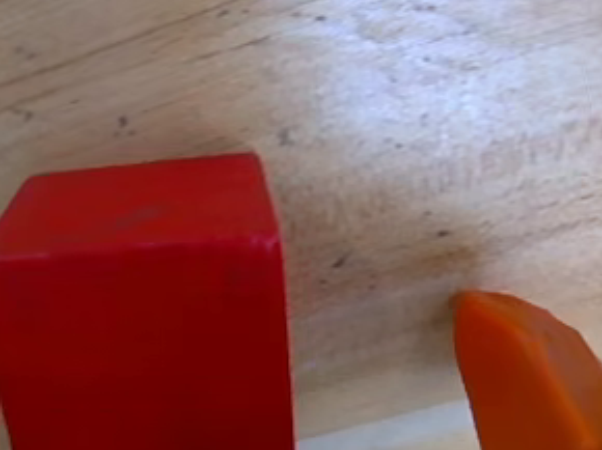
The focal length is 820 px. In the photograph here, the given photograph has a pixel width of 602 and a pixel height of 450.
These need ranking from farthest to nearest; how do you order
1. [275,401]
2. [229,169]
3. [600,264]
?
[600,264] > [229,169] > [275,401]

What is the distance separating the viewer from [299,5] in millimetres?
132

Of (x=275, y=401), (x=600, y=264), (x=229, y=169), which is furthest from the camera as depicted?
(x=600, y=264)

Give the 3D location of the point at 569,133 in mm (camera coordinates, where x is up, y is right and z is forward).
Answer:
(15, 44, 144)

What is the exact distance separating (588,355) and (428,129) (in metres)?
0.044

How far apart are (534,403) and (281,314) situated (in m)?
0.041

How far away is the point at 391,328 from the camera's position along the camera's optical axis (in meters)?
0.153

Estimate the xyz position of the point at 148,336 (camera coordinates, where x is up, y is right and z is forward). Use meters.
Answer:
(-0.014, -0.020, 0.103)

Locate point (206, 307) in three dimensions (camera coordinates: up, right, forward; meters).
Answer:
(-0.011, -0.012, 0.103)

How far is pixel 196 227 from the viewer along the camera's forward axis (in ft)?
0.341

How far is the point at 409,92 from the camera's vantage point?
0.455 ft

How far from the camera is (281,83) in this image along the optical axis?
5.35 inches

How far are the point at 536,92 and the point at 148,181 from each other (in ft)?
0.213

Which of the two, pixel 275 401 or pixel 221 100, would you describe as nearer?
pixel 275 401

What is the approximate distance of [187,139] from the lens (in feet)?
0.450

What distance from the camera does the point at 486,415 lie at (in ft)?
0.449

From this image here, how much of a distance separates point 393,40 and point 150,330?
63 millimetres

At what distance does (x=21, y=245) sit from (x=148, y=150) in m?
0.040

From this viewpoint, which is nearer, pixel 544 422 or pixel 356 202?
pixel 544 422

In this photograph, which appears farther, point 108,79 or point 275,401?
point 108,79

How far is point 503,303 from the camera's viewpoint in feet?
0.459

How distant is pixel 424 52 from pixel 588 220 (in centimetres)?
4.2

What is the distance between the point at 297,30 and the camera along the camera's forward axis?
0.133 meters
